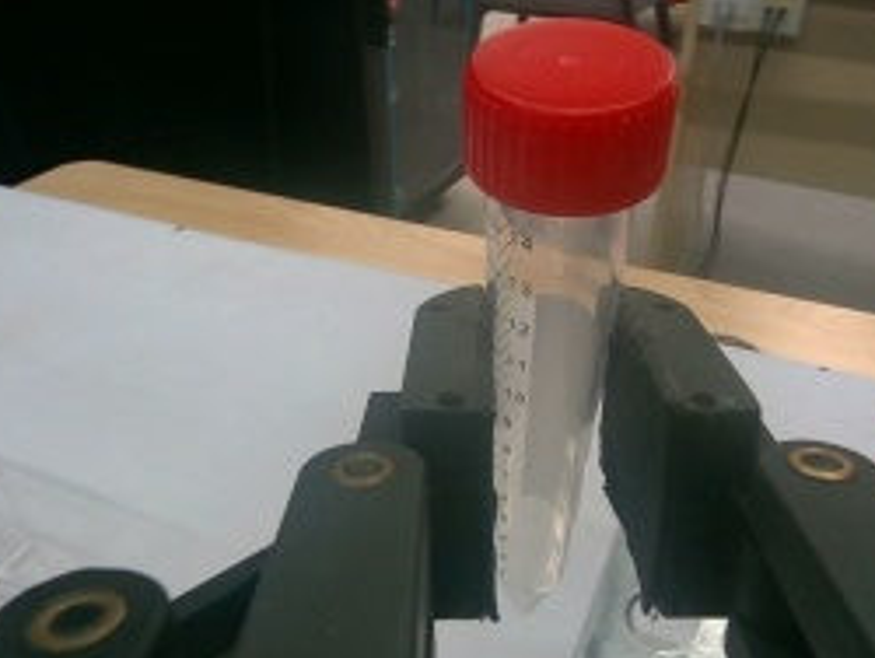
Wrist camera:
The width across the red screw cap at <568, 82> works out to 1.9 centimeters.
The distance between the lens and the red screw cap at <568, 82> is 6.8 centimeters.
